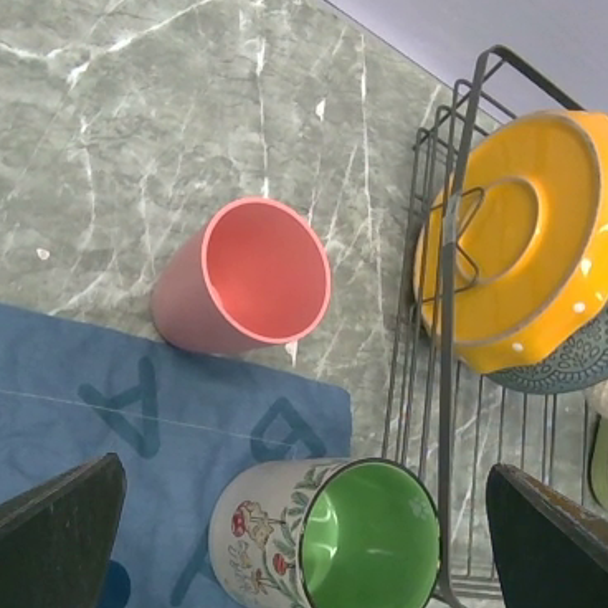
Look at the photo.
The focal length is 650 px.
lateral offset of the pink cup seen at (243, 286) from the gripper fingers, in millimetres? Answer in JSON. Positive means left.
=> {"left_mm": 51}
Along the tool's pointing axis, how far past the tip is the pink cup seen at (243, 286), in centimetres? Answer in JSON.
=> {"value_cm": 23.3}
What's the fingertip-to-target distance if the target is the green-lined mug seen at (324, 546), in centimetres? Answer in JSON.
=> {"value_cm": 31.0}
